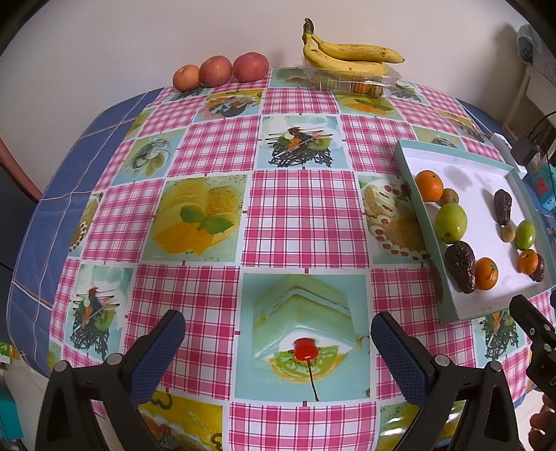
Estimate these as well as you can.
the tablecloth at column 302, row 215 distance to camera - 23 centimeters
pixel column 453, row 282 distance to camera - 17 centimeters
pixel column 150, row 87 distance to camera - 47 centimeters
pixel column 439, row 253 distance to camera - 17 centimeters
pixel column 277, row 266 distance to camera - 20 centimeters
pixel column 185, row 103 distance to camera - 38 centimeters
camera range to pixel column 149, row 269 - 21 centimeters
